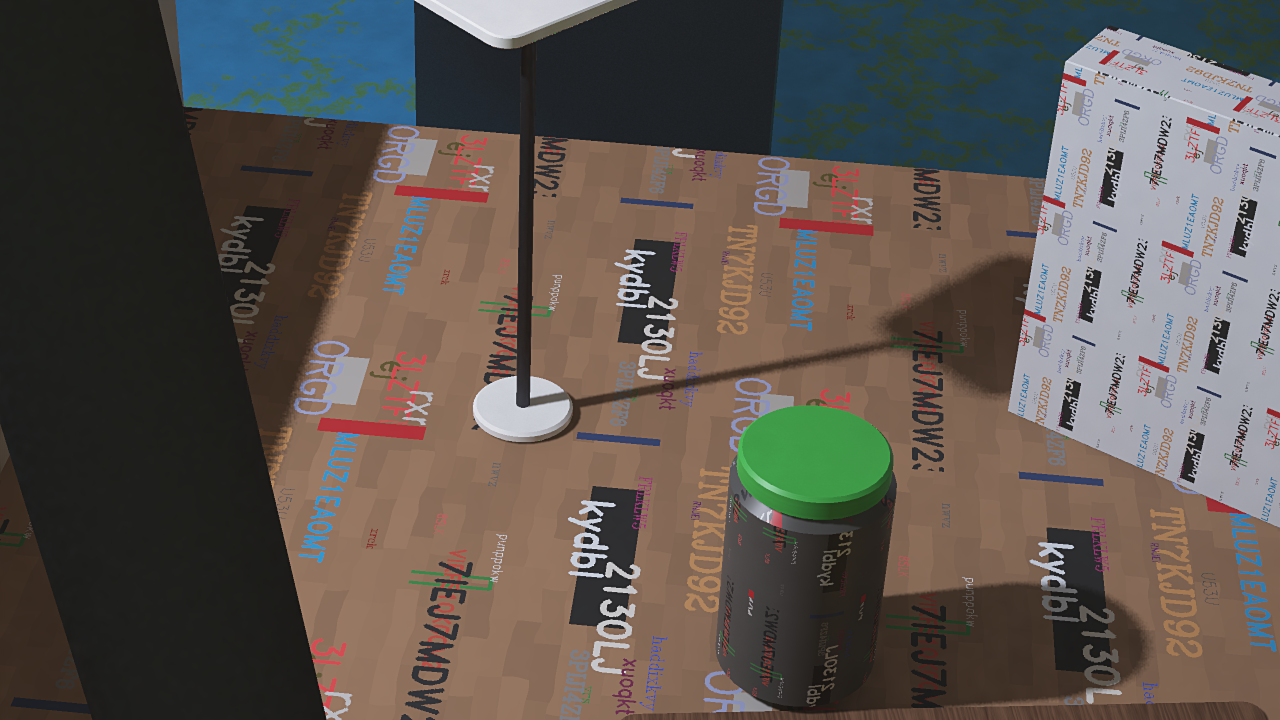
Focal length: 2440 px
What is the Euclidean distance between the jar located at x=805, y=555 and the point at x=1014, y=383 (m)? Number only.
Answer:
0.33
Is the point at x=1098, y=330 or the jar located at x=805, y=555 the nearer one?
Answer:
jar located at x=805, y=555
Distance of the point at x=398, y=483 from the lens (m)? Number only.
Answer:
1.47
